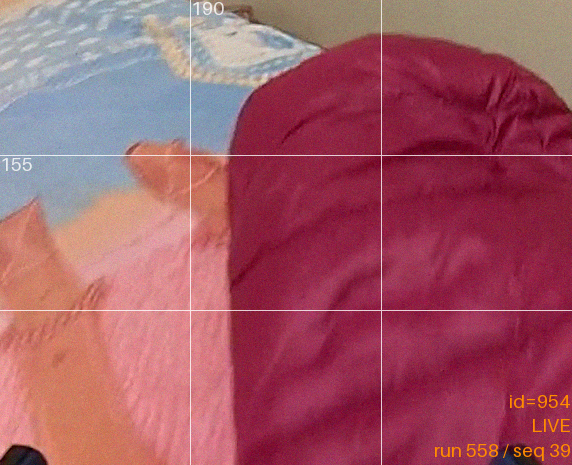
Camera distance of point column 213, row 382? 20.7 centimeters
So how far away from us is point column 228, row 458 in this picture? 17.8 centimeters
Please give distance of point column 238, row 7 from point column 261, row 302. 201.1 centimeters
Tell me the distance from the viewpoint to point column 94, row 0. 78.9 centimeters
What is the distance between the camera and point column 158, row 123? 39.9 centimeters
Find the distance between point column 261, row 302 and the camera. 18.5 centimeters
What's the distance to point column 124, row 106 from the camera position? 43.4 centimeters
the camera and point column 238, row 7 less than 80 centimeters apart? no
